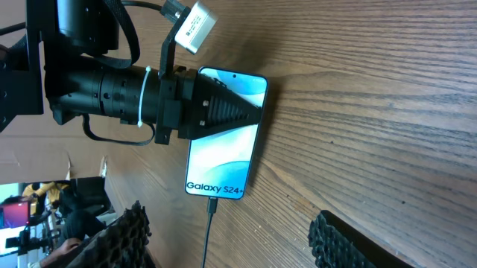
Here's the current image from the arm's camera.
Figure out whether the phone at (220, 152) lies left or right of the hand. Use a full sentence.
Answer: The lateral correction needed for the phone at (220, 152) is to the left.
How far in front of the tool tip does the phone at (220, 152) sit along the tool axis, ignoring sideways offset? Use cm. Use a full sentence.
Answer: To be level with the phone at (220, 152), the gripper must still advance 17 centimetres.
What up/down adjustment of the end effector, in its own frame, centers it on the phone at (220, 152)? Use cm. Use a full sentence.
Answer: The up/down move of the end effector in its own frame that lines it up with the phone at (220, 152) is 7 centimetres down.
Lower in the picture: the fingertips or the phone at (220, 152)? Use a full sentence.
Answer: In the picture, the fingertips appear lower than the phone at (220, 152).
